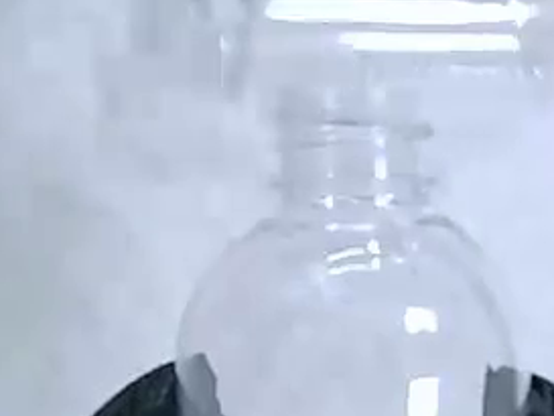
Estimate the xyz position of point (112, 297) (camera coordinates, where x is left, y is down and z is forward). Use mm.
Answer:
(36, 20, 209)

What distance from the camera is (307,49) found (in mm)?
227

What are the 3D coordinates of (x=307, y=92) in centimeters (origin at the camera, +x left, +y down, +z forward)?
(-0.8, -2.8, 22.6)

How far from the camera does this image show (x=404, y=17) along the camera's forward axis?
0.768 feet

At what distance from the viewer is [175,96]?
21.9 cm

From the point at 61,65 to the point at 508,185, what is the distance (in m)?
0.113

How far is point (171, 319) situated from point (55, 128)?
0.164 feet

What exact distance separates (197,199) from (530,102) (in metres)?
0.092

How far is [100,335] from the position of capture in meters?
0.207

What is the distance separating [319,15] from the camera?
9.03 inches

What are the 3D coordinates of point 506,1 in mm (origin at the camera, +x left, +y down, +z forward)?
(-61, -55, 241)

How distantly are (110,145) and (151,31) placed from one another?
0.029m

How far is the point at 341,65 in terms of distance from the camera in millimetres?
229

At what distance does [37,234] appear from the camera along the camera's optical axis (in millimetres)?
208

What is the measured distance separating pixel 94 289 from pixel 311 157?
0.060 m

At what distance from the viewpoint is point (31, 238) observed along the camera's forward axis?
0.681 feet

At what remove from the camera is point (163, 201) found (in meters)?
0.215
